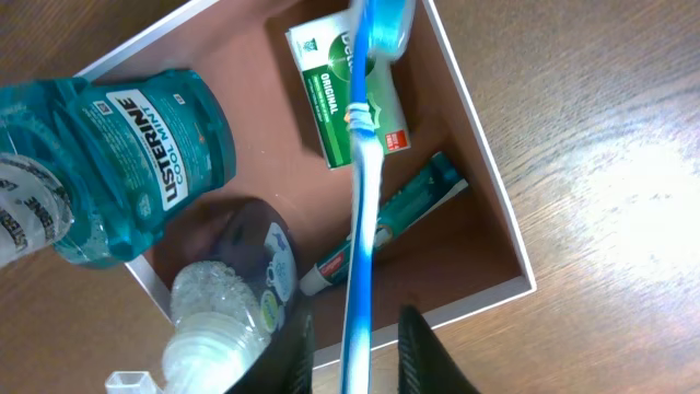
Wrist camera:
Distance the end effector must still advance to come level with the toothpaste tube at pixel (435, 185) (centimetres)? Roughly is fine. Around 16cm forward.
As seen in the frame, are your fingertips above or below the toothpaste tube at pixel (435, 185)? The fingertips appear below the toothpaste tube at pixel (435, 185) in the frame.
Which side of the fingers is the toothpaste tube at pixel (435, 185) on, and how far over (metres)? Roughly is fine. Approximately 0.06m right.
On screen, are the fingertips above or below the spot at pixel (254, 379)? The fingertips appear above the spot at pixel (254, 379) in the picture.
